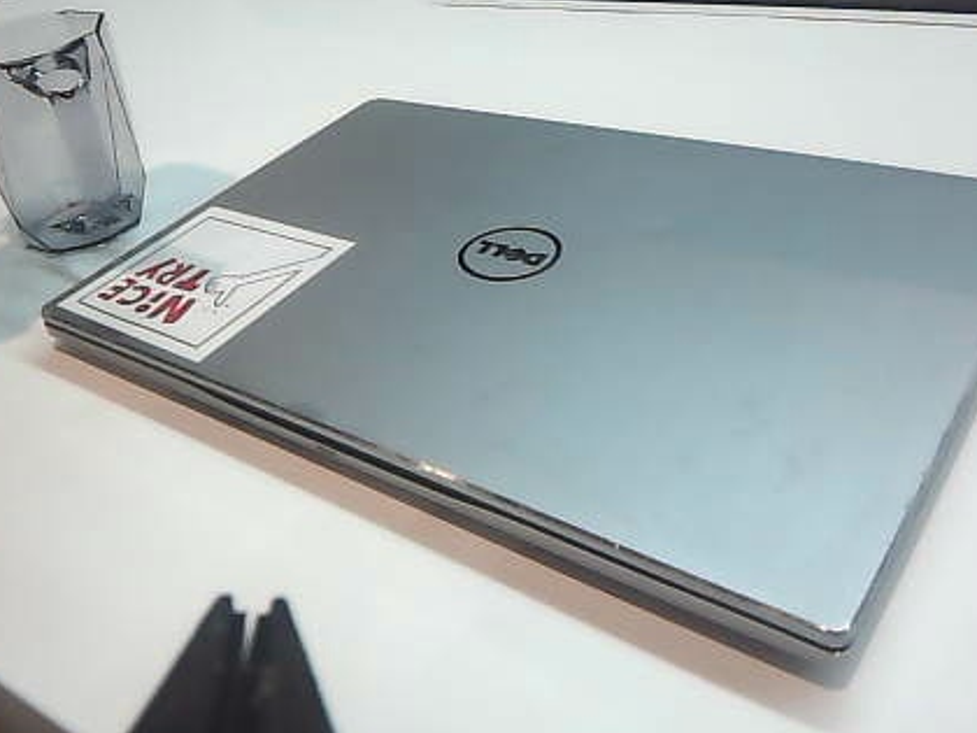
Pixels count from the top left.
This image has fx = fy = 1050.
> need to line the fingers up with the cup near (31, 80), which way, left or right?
Left for the cup near (31, 80).
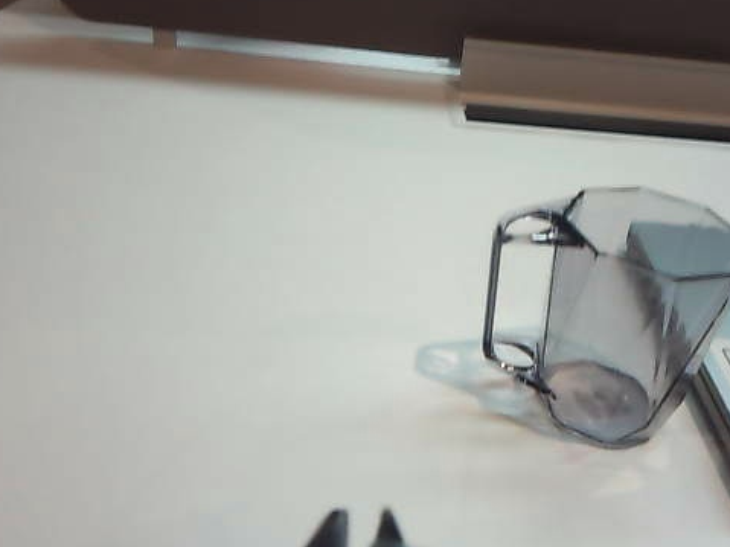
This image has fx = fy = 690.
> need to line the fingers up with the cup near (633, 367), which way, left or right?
Right for the cup near (633, 367).
